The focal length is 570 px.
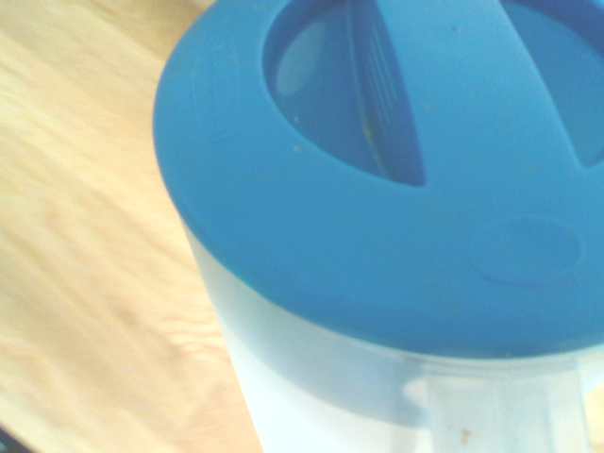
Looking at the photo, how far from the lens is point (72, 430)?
14.57 inches

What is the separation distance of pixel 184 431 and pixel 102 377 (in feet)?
0.21

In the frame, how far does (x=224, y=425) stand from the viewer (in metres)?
0.38

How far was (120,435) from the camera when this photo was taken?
372 mm

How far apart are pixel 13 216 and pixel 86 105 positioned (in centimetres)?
9.1

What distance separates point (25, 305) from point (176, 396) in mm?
117

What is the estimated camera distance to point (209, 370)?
38.4cm

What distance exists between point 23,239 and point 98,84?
120 millimetres

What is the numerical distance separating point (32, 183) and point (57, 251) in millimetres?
51

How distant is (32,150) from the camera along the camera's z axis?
40.0cm

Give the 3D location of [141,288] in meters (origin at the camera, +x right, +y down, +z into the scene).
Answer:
(-0.110, 0.046, 0.389)

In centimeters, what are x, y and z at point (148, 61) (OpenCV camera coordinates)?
(-11.2, -11.6, 41.8)

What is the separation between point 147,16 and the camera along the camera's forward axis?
1.400ft

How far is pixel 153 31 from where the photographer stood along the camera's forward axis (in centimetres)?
42.3

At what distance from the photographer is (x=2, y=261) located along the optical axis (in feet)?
1.26

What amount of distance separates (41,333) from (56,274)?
0.04 m

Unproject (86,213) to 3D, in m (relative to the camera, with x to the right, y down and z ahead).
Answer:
(-0.149, -0.005, 0.395)

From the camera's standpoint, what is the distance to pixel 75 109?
408 millimetres
